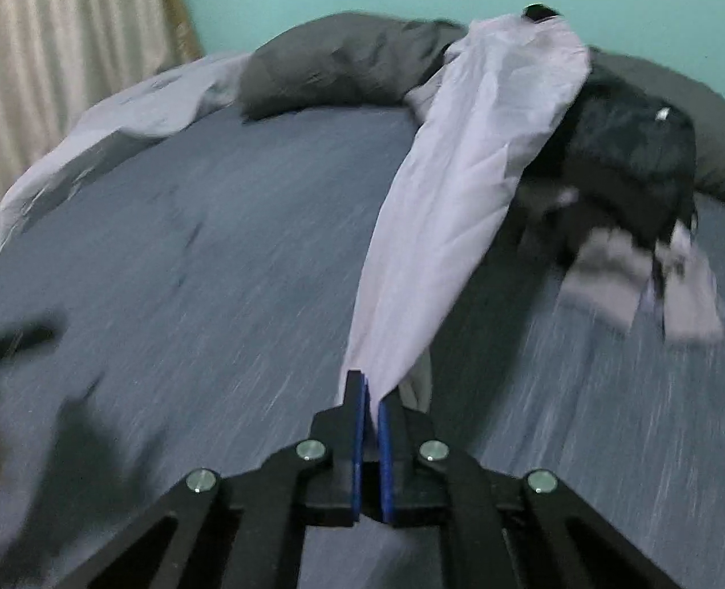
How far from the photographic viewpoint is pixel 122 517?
208mm

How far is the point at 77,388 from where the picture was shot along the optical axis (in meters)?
0.318

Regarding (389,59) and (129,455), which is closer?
(129,455)

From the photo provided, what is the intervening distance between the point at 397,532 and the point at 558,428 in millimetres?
149

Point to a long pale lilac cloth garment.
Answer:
[449,186]

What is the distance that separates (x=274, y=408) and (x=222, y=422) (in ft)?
0.171

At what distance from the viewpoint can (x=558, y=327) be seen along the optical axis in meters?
0.300

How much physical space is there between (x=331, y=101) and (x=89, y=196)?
0.726 metres

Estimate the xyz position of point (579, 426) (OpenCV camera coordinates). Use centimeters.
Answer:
(17.8, 10.9, 23.4)

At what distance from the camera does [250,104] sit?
2.539 ft

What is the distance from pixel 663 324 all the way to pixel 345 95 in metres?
0.752

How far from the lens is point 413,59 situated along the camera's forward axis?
0.648m

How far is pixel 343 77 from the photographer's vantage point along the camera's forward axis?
2.234 feet

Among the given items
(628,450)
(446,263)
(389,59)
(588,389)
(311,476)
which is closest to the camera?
(311,476)

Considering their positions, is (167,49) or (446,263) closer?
(446,263)

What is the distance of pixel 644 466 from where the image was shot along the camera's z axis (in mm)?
191

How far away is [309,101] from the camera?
0.747 meters

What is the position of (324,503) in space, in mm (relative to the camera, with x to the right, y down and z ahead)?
(-8, 45, 66)
